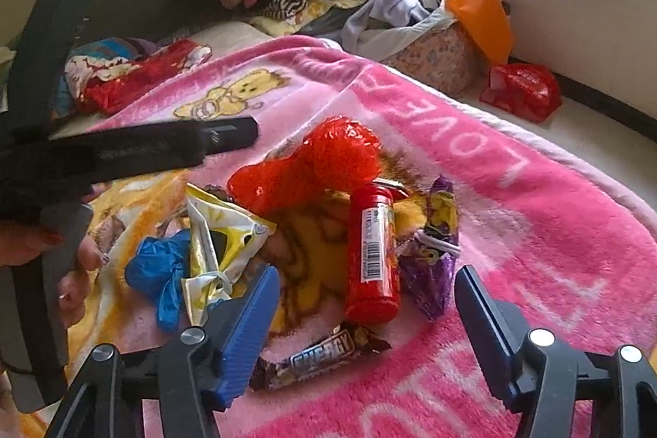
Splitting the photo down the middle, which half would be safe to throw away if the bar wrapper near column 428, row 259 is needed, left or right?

left

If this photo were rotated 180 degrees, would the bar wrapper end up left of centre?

yes

